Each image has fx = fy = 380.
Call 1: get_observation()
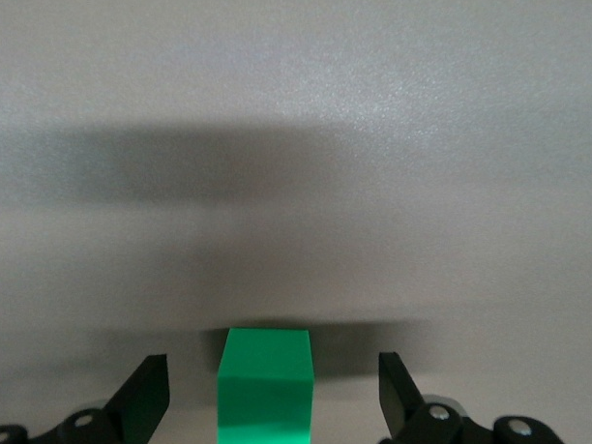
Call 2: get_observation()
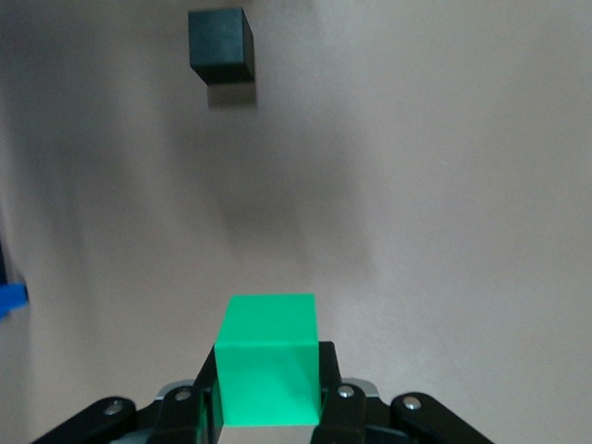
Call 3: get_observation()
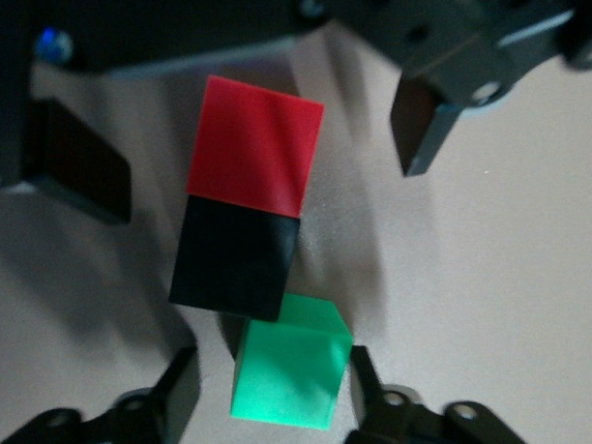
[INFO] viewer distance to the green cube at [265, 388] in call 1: 0.13m
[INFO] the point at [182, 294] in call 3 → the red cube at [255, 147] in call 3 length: 0.05m
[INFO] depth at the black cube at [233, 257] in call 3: 0.12m
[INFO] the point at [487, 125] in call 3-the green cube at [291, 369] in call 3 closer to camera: the green cube at [291, 369] in call 3
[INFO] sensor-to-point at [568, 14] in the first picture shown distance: 0.14m
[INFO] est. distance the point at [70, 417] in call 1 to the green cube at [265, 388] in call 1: 0.06m
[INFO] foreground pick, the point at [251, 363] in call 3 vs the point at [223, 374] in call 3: the point at [251, 363] in call 3
